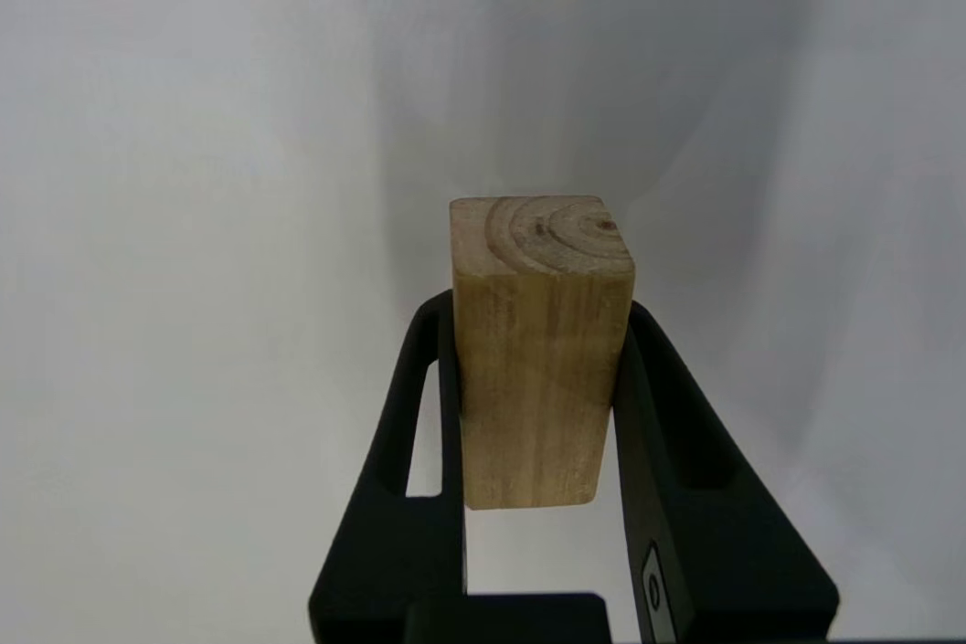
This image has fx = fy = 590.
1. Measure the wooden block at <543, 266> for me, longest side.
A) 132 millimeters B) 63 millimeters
B
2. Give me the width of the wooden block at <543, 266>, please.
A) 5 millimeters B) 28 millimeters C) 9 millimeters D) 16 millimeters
B
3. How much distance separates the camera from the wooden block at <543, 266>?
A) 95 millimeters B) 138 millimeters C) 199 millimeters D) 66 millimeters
A
